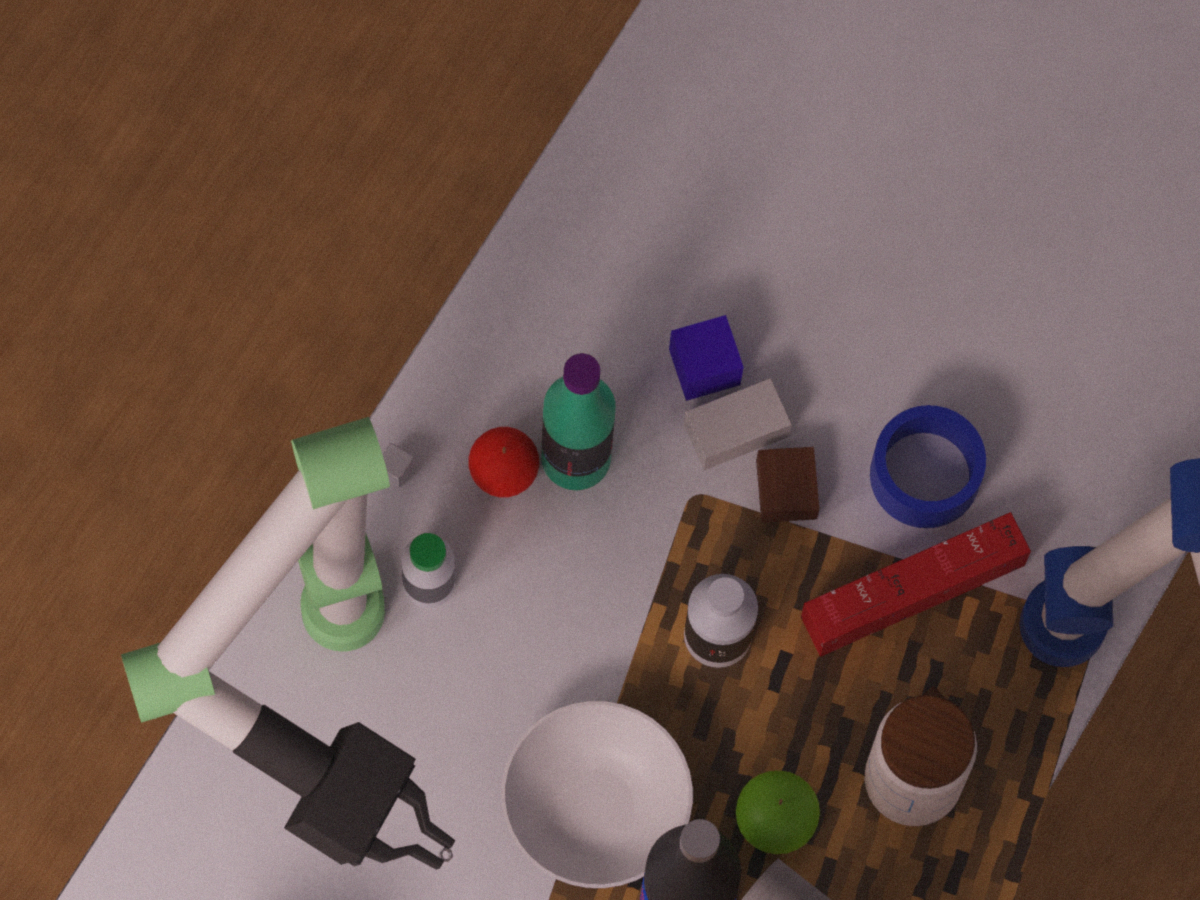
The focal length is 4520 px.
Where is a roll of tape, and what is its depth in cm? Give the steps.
Pixel: (941, 427)
Opposite edges: (912, 525), (944, 407)
Span in the image = √((944 - 912)² + (525 - 407)²) = 122 px
True span ≈ 10.4 cm
Distance from the camera = focal length · true span / span in the image = 4520 · 10.4 / 122 = 385.3 cm
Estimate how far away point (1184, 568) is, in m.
4.720
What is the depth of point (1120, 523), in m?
3.863
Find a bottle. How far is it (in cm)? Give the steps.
Pixel: (428, 570)
Opposite edges: (402, 570), (454, 570)
Span in the image = 454 - 402 = 52 px
True span ≈ 4.3 cm
Distance from the camera = focal length · true span / span in the image = 4520 · 4.3 / 52 = 373.8 cm
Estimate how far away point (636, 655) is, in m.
3.816
